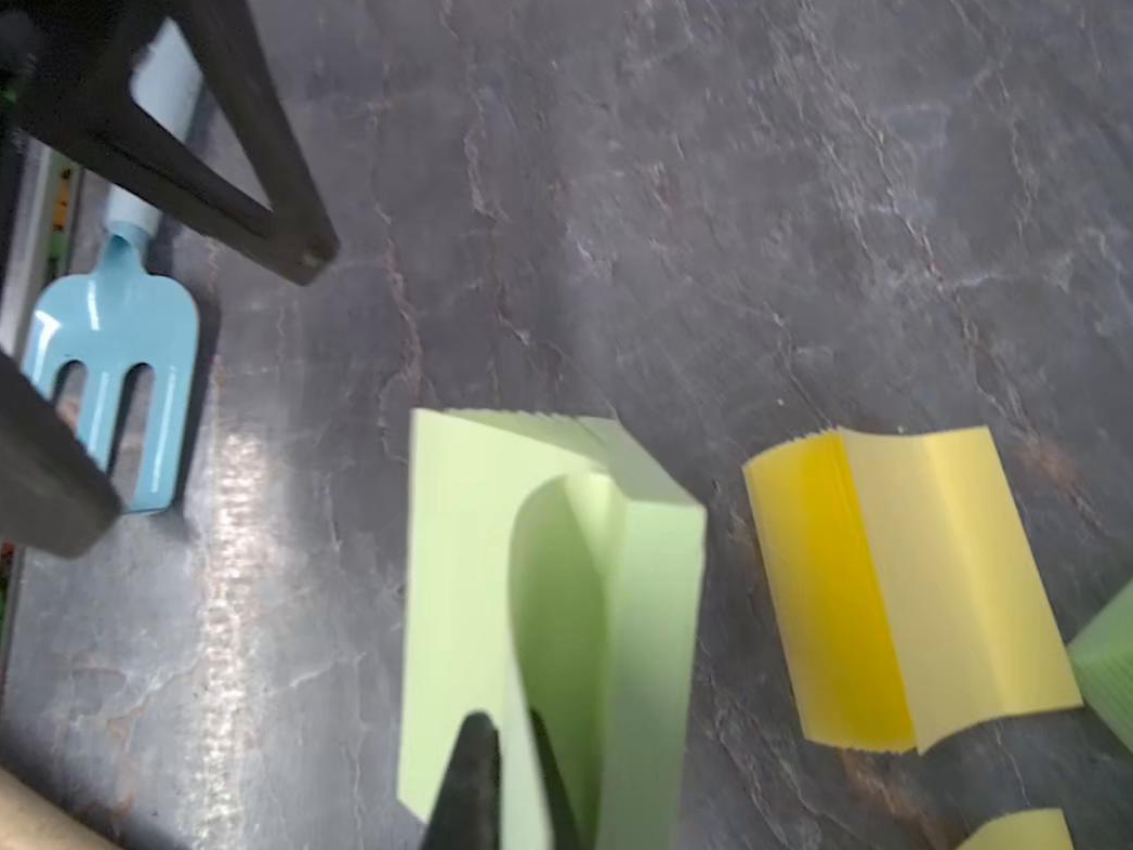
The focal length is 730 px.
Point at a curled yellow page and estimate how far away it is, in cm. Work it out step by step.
Pixel: (922, 646)
Opposite edges: (777, 617), (1028, 547)
Apparent size = √((1028 - 777)² + (617 - 547)²) = 261 px
True size ≈ 8.0 cm
Depth = focal length · true size / apparent size = 730 · 8.0 / 261 = 22.4 cm
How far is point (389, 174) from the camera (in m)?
0.282
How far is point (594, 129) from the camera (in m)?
0.284
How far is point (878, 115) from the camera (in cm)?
28.1
